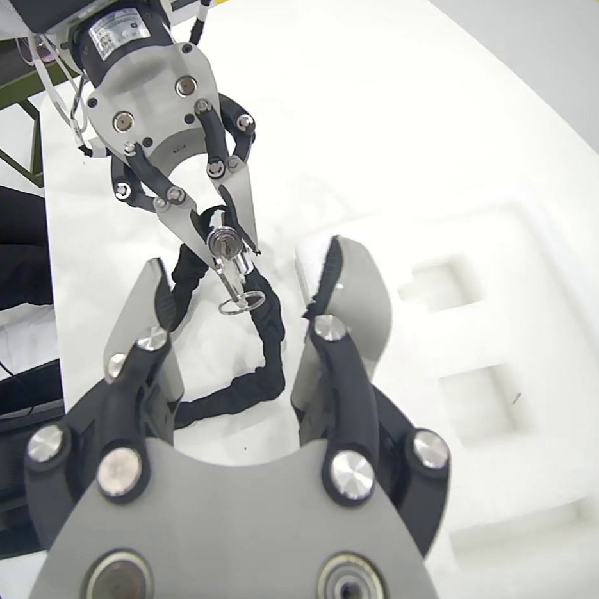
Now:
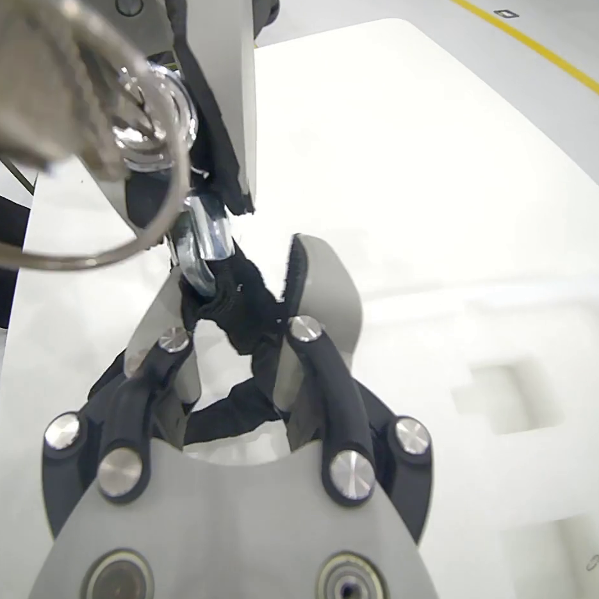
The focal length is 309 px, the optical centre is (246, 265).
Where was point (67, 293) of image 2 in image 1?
[96, 260]
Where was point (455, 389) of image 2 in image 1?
[403, 285]
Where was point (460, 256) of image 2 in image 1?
[414, 183]
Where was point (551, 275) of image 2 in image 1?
[489, 189]
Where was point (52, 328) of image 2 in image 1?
[91, 290]
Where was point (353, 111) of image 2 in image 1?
[317, 61]
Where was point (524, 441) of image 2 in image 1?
[456, 315]
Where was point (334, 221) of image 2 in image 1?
[307, 168]
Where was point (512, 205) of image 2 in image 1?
[459, 132]
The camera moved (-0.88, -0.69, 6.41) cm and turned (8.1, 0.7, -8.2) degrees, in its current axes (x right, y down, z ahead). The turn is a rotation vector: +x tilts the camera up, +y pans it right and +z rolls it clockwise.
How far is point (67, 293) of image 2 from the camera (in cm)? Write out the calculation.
In image 1: (96, 260)
Lens distortion: small
Corrected for the turn = (96, 260) rotated by (-8.1, -0.7, 8.2) degrees = (90, 282)
Disparity in x = 90 - 67 = 23 px
Pixels from centre = 90 - 246 = -156 px
Depth = (focal length * move right - pixels from centre * move ahead) / disparity = (309 * (-0.88) - (-156) * 6.41) / 23 = (-271.92 - (-999.96)) / 23 = 728.04 / 23 = 31.7 cm
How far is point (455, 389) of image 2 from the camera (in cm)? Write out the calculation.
In image 1: (403, 285)
Lens distortion: too large to triangulate
Estimated depth: about 18.7 cm
